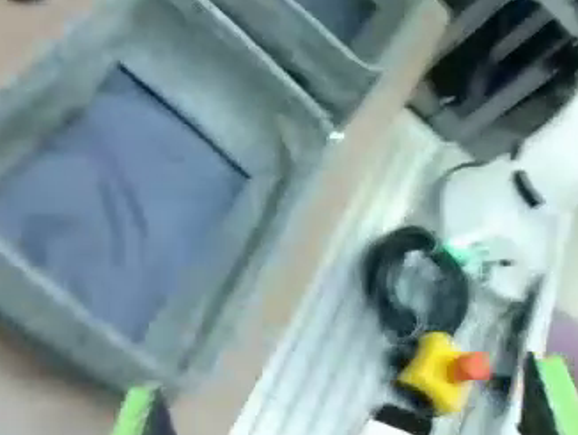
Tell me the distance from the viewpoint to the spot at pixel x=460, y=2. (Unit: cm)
223.7 centimeters
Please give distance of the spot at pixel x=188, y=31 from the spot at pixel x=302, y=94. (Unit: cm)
11.4 centimeters
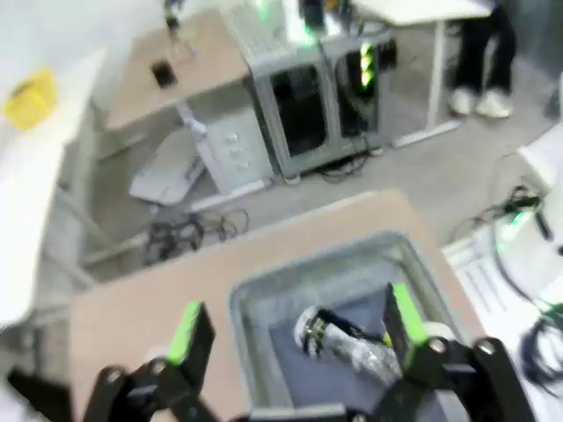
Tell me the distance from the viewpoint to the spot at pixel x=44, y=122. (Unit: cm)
115.8 centimeters
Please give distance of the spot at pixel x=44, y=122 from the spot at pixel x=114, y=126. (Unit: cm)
49.4 centimeters
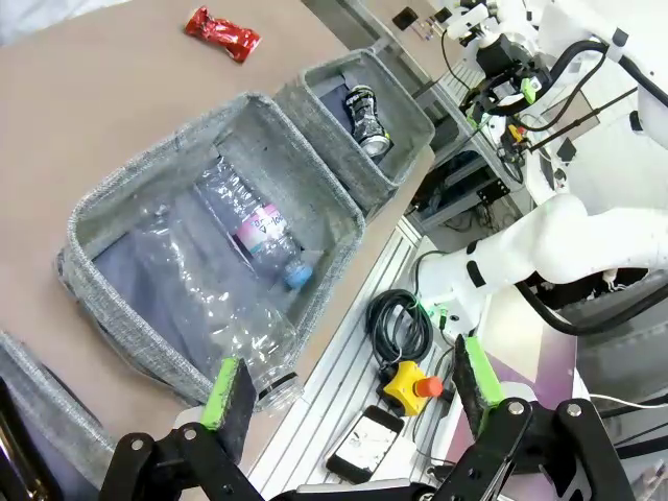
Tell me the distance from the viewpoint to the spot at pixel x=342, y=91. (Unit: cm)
68.8 centimeters
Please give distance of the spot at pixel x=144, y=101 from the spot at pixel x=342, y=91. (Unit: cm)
38.1 centimeters
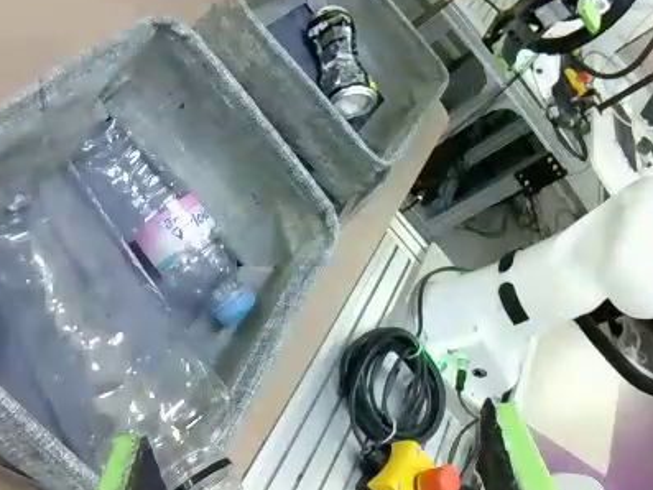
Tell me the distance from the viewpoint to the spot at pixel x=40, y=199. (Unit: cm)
40.8 centimeters
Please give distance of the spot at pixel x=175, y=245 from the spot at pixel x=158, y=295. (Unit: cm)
4.3 centimeters
